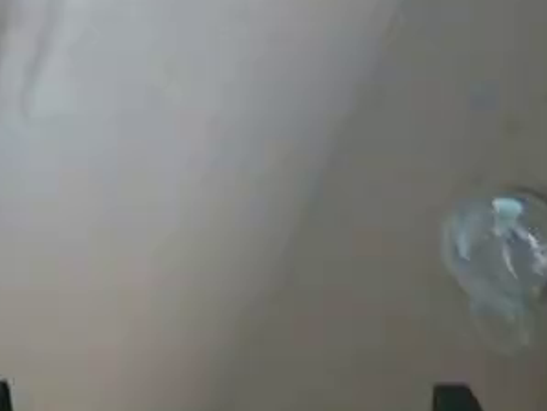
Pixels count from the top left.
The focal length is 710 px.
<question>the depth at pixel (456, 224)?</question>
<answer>53.5 centimeters</answer>
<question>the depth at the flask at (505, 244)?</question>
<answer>52.7 centimeters</answer>
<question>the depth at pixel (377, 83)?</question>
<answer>52.6 centimeters</answer>
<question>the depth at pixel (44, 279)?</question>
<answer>66.9 centimeters</answer>
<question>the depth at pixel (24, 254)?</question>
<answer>67.0 centimeters</answer>
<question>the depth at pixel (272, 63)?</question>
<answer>54.7 centimeters</answer>
